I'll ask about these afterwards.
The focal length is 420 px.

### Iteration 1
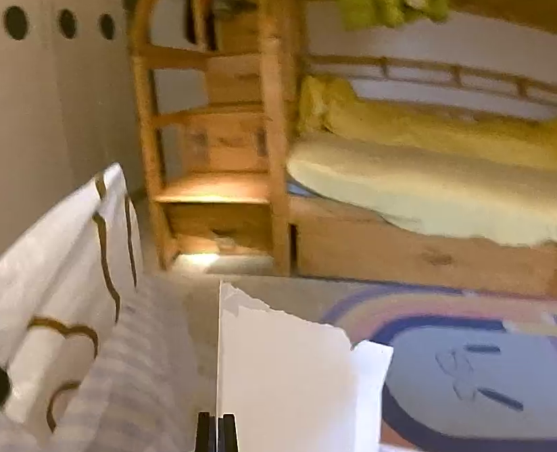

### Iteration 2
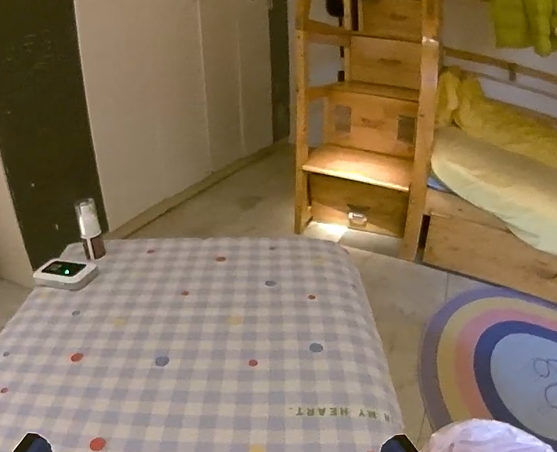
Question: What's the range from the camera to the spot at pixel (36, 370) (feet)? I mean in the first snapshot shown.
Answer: 0.4 feet

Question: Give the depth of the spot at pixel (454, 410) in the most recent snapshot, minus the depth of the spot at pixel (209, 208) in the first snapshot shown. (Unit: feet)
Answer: -2.3 feet

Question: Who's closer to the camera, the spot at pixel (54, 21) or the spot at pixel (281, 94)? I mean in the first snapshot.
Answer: the spot at pixel (281, 94)

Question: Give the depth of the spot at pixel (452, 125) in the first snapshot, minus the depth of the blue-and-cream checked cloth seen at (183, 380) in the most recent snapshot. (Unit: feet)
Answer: 6.0 feet

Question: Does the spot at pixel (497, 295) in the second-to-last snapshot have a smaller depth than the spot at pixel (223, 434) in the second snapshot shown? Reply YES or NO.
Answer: NO

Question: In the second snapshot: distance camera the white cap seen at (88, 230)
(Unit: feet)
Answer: 1.9 feet

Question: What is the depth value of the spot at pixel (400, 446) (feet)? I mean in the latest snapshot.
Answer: 0.3 feet

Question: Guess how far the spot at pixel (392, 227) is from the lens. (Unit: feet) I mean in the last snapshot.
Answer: 5.3 feet

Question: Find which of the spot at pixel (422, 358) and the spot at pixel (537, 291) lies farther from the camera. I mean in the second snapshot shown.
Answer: the spot at pixel (537, 291)

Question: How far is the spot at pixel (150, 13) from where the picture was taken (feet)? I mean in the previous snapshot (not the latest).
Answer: 4.3 feet

